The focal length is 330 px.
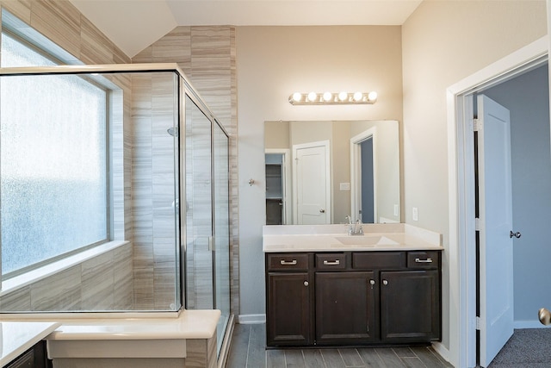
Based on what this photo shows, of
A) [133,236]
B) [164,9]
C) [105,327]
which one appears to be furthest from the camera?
[164,9]

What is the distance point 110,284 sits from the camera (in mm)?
2184

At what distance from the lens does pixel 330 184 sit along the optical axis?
323cm

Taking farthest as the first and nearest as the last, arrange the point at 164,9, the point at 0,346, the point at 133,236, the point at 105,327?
the point at 164,9, the point at 133,236, the point at 105,327, the point at 0,346

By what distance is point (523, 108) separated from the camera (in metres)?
2.94

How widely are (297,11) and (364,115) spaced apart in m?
1.13

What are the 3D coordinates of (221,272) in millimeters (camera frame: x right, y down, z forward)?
(-453, 747, 2812)

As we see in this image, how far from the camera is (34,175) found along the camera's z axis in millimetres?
1787

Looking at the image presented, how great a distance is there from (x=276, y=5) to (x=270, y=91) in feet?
2.41

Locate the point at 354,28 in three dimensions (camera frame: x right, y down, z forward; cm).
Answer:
(76, -150, 322)

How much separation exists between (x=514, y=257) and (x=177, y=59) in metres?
3.58

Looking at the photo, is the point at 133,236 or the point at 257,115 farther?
the point at 257,115

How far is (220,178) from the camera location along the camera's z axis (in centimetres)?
282

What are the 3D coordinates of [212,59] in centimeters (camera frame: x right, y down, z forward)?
(-61, -119, 320)

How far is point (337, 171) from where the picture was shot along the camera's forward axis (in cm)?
322

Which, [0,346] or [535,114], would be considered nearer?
[0,346]

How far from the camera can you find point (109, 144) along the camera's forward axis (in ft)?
7.49

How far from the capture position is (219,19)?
3.06 metres

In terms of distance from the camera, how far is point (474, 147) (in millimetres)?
2318

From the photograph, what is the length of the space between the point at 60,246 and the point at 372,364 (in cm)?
222

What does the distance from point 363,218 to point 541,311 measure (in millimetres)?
2106

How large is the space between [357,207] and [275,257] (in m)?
1.07

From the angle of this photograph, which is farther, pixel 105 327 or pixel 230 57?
pixel 230 57
